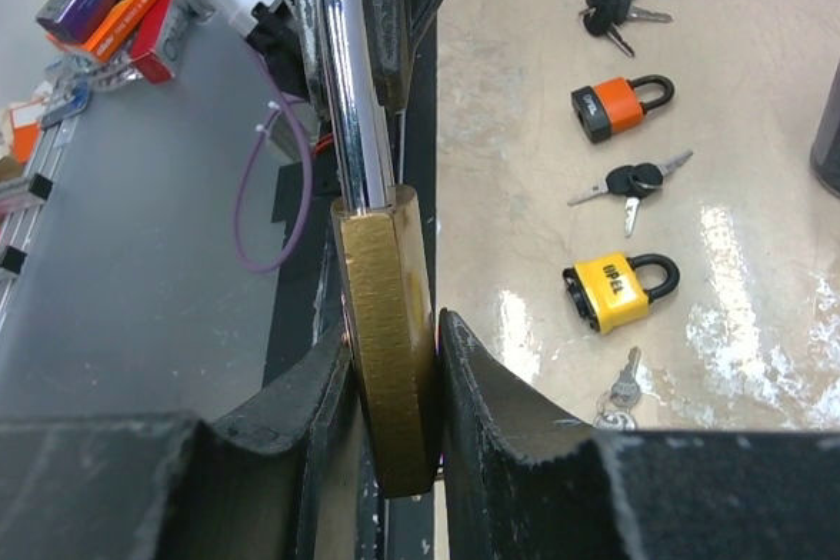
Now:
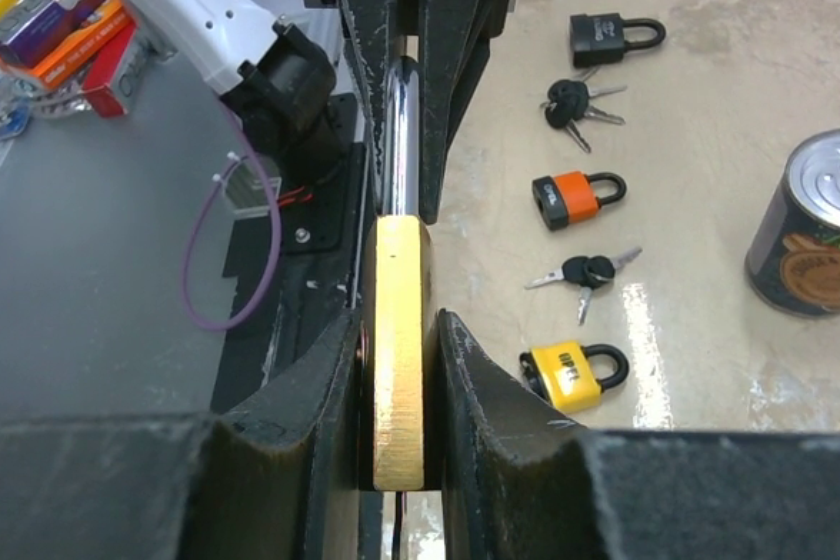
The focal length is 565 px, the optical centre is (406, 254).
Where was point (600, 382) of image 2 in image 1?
[648, 292]
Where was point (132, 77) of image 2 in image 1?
[175, 41]
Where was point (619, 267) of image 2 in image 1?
[667, 173]
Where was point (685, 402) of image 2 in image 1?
[742, 307]
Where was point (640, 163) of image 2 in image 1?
[690, 61]
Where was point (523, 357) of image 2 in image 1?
[566, 273]
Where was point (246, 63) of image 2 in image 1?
[260, 5]
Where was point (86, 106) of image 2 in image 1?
[137, 75]
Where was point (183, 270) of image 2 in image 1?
[236, 219]
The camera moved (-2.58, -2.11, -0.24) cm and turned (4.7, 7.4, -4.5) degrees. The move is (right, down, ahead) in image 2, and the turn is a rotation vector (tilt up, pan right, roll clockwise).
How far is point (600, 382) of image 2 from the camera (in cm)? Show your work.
In image 1: (648, 292)
Lens distortion: small
Corrected for the turn = (648, 292) rotated by (-4.7, -7.4, 4.5) degrees = (562, 352)
Shift in x = 562 - 600 = -38 px
Pixels from centre = 562 - 406 = 156 px
Depth = (focal length * move right - pixels from centre * move ahead) / shift = (565 * (-2.58) - 156 * (-0.24)) / (-38) = (-1457.7 - (-37.44)) / (-38) = -1420.26 / (-38) = 37.4 cm
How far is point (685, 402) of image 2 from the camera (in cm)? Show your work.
In image 1: (742, 307)
Lens distortion: small
Corrected for the turn = (742, 307) rotated by (-4.7, -7.4, 4.5) degrees = (647, 372)
Shift in x = 647 - 685 = -38 px
Pixels from centre = 647 - 406 = 241 px
Depth = (focal length * move right - pixels from centre * move ahead) / shift = (565 * (-2.58) - 241 * (-0.24)) / (-38) = (-1457.7 - (-57.84)) / (-38) = -1399.86 / (-38) = 36.8 cm
